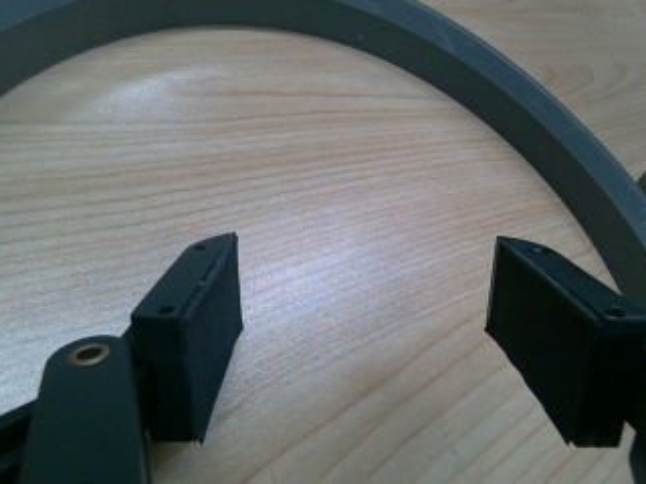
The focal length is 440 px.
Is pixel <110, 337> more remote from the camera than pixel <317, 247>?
No

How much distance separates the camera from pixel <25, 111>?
The camera is 11.1 centimeters from pixel <25, 111>.

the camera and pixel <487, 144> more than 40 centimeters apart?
No

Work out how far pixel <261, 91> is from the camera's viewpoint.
Maybe 14.7 centimeters.

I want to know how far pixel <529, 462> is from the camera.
Around 11.9 centimeters.

